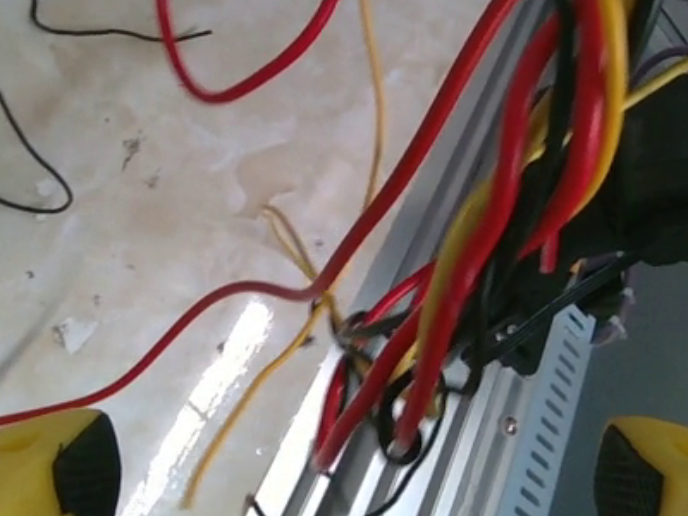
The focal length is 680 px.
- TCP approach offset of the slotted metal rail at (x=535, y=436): 224 mm
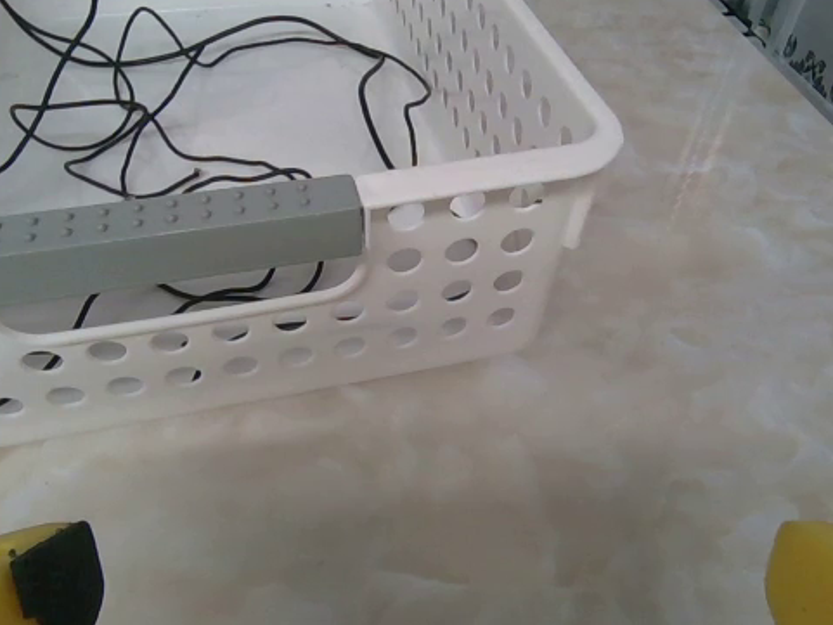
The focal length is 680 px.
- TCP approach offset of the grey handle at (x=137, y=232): 53 mm
